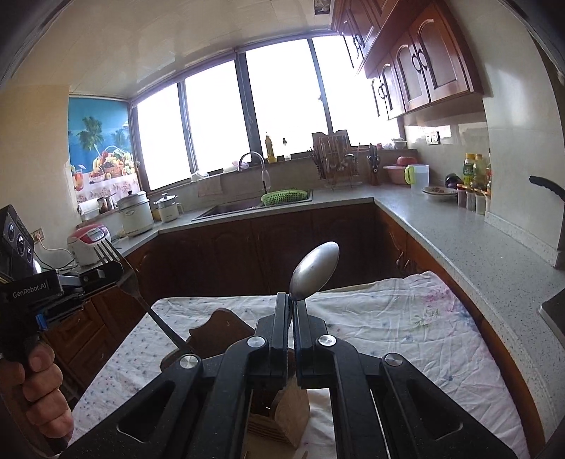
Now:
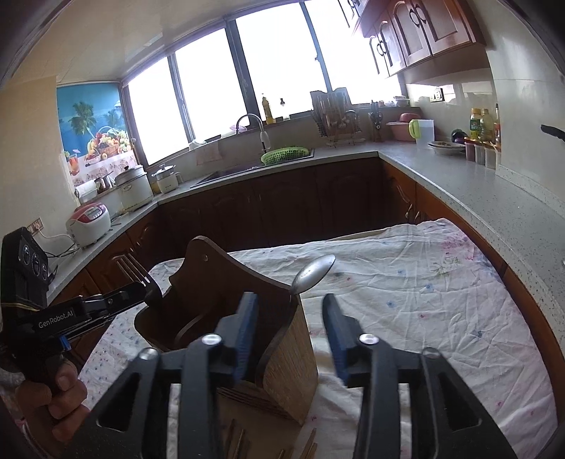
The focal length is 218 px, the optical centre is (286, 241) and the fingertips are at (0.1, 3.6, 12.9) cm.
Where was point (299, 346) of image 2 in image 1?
[298, 390]
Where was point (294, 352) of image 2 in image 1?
[294, 392]
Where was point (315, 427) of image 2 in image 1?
[306, 450]
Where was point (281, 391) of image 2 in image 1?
[285, 421]
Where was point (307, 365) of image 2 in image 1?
[302, 403]
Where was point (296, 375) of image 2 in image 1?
[294, 409]
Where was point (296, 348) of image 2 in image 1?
[296, 392]
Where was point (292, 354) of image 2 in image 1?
[294, 396]
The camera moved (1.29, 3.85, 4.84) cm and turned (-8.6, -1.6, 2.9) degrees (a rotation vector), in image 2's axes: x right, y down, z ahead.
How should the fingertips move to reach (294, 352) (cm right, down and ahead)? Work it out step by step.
Same point in image 1: (294, 392)
Lens distortion: too large to triangulate
Estimated depth ≈ 13.2 cm
Right of the camera ≈ 0.5 cm
Down from the camera ≈ 7.4 cm
From the fingertips = (right, down, depth) − fingertips = (0.5, 7.4, 13.2) − (0.1, 3.6, 12.9) = (0.4, 3.8, 0.3) cm
Between the fingers? no
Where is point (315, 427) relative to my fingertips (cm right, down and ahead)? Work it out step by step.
Same point in image 1: (306, 450)
Lens distortion: too large to triangulate
Estimated depth ≈ 15.0 cm
Right of the camera ≈ 2.7 cm
Down from the camera ≈ 17.8 cm
From the fingertips = (right, down, depth) − fingertips = (2.7, 17.8, 15.0) − (0.1, 3.6, 12.9) = (2.6, 14.2, 2.1) cm
Between the fingers? no
